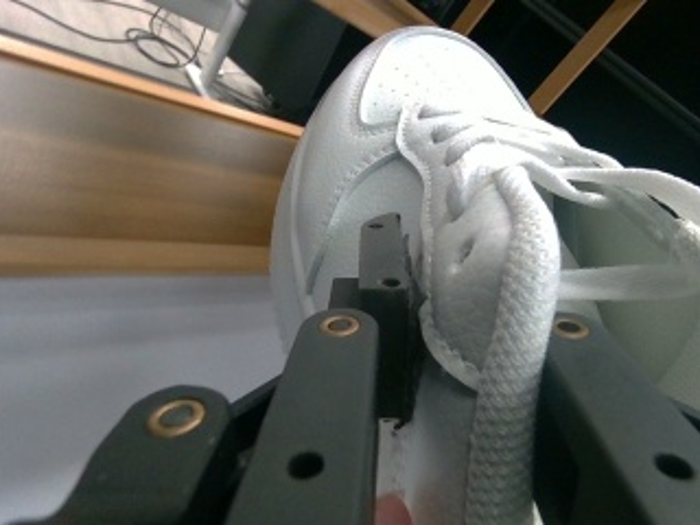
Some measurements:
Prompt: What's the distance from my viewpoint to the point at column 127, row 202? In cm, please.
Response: 32.2 cm, roughly.

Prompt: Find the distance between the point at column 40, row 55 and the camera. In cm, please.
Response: Somewhere near 38.4 cm.

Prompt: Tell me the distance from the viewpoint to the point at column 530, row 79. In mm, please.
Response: 1346 mm or so.

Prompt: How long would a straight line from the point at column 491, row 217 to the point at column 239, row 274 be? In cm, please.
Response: It comes to 26.9 cm.

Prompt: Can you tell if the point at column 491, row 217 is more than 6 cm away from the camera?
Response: Yes

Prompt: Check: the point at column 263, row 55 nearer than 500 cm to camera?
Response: Yes

